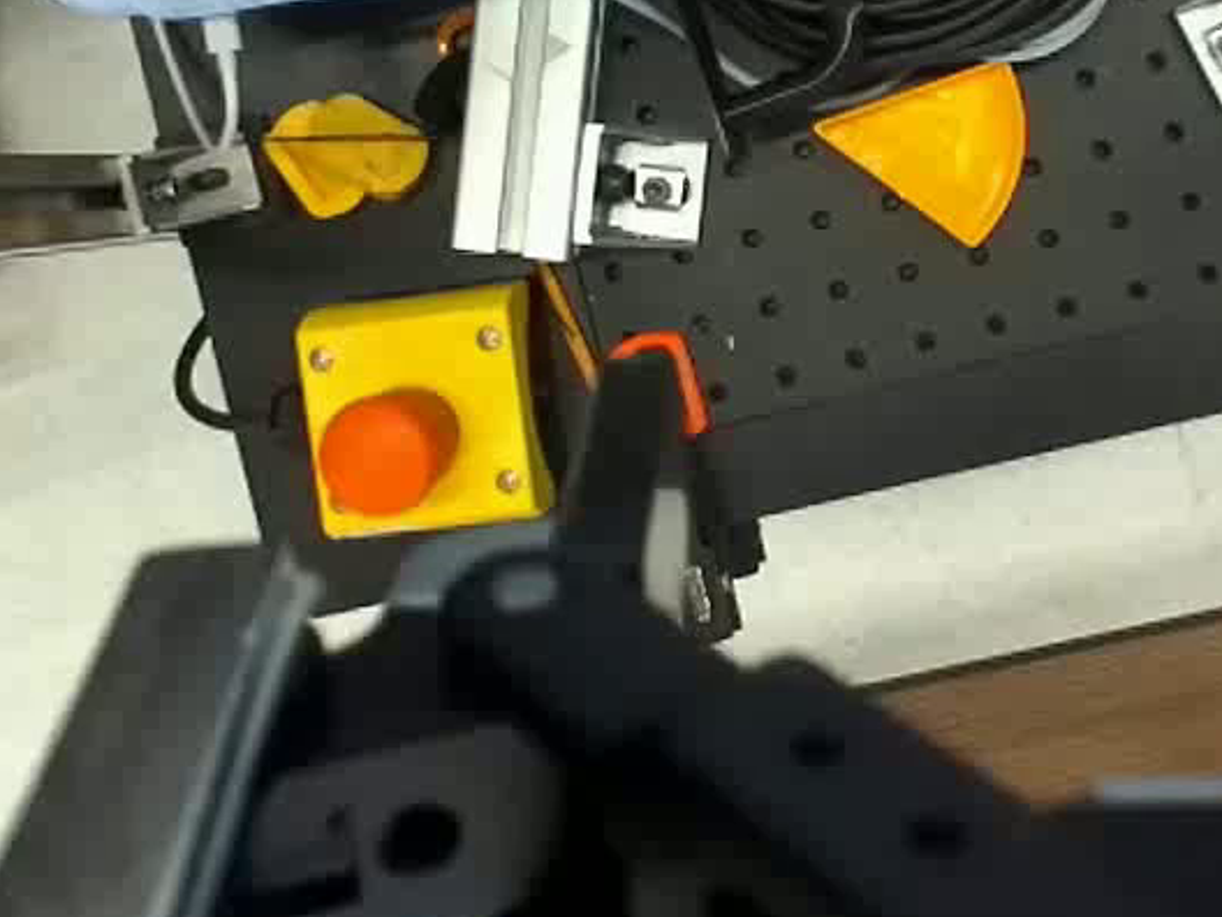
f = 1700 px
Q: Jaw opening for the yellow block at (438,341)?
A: 3 inches
